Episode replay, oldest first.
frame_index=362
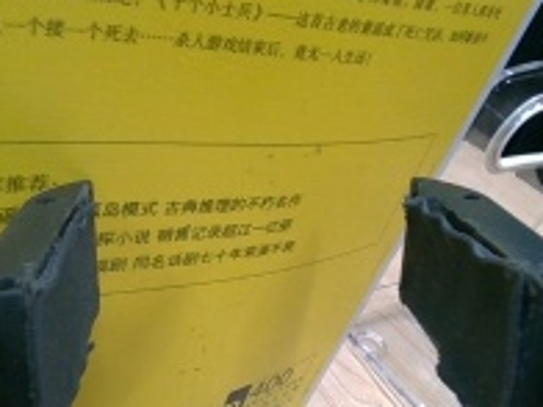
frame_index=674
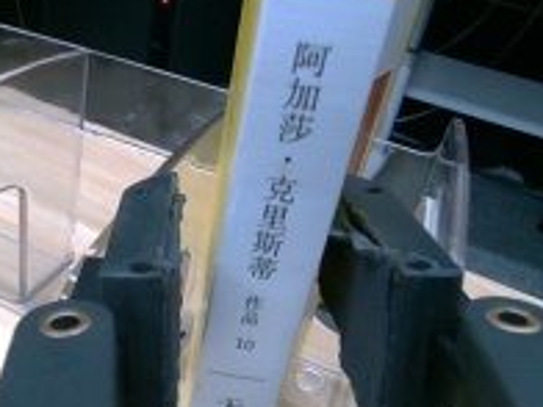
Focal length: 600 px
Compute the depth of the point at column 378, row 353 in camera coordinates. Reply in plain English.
Somewhere near 7.9cm.
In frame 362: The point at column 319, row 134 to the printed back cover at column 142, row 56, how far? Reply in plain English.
About 4.7cm, straight-line.
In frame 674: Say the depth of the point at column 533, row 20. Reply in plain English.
That's 177.8cm.
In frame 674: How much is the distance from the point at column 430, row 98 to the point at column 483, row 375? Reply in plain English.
I'd say 191.5cm.
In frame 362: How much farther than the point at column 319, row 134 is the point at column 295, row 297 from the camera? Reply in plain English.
It's 3.3cm farther away.
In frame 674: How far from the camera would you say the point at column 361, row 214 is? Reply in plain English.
It's 8.9cm away.
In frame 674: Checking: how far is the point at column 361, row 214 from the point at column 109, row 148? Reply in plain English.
About 20.7cm, straight-line.
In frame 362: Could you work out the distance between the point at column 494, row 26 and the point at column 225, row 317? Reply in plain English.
Just about 9.2cm.
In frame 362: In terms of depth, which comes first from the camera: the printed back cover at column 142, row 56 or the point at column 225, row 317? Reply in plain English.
The printed back cover at column 142, row 56 sits closer.
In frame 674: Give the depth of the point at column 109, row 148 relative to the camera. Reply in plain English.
Roughly 27.5cm.
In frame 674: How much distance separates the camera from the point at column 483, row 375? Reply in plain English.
About 6.6cm.
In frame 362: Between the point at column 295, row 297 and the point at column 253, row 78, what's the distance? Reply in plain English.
Roughly 7.2cm.
